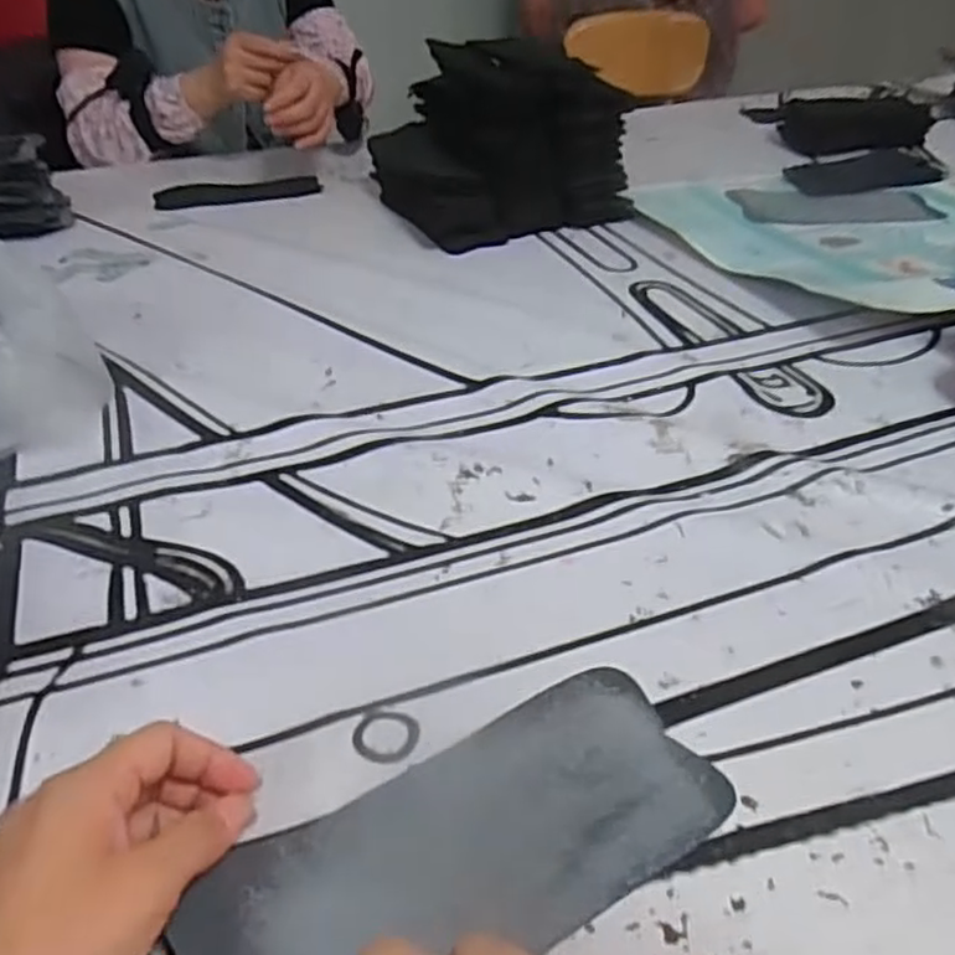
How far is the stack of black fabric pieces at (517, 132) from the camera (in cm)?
92.8
